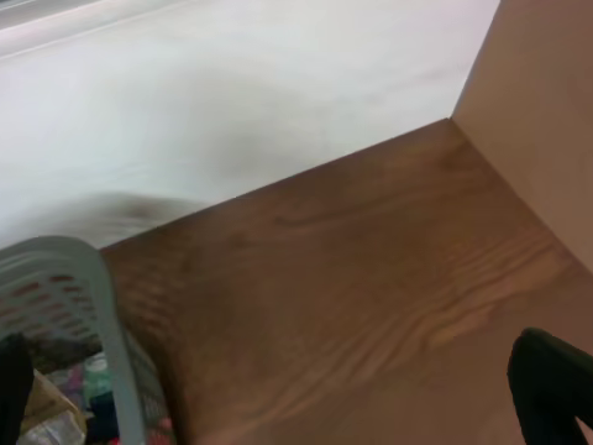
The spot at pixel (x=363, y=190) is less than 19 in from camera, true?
No
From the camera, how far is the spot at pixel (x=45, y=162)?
Approximately 47.7 cm.
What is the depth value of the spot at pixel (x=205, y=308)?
60.5 cm, roughly.
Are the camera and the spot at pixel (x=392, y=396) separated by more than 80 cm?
No
